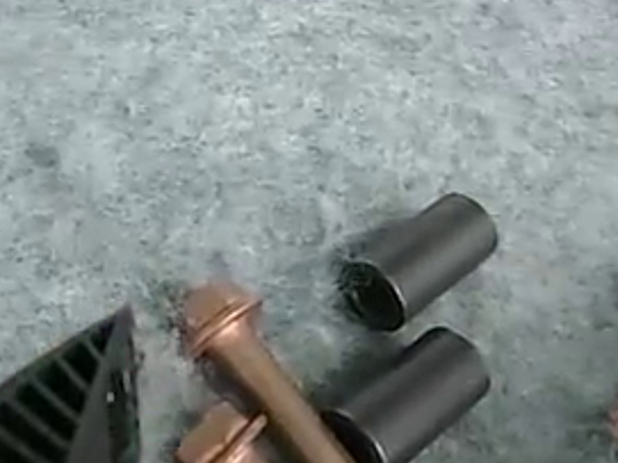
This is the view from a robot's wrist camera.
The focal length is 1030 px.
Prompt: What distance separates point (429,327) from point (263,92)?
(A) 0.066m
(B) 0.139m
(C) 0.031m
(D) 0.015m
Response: A

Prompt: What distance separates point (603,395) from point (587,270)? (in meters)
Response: 0.030m

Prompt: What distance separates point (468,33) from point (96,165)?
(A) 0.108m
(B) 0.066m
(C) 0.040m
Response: A

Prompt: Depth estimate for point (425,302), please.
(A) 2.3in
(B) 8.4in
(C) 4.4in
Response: B

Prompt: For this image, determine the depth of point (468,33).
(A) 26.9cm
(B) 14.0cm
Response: A

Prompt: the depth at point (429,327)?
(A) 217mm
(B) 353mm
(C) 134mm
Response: A

